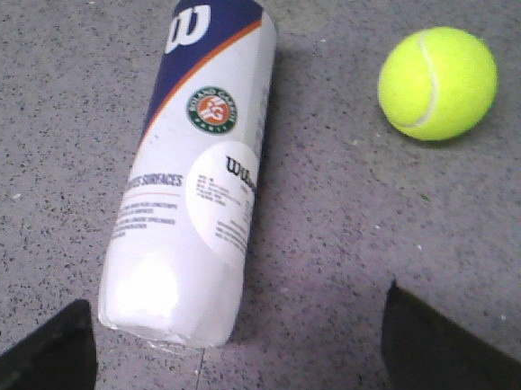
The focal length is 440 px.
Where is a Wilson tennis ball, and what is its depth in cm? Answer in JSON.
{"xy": [437, 78], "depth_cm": 25.4}
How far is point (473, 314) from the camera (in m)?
0.252
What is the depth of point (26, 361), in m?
0.084
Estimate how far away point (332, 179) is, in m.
0.297
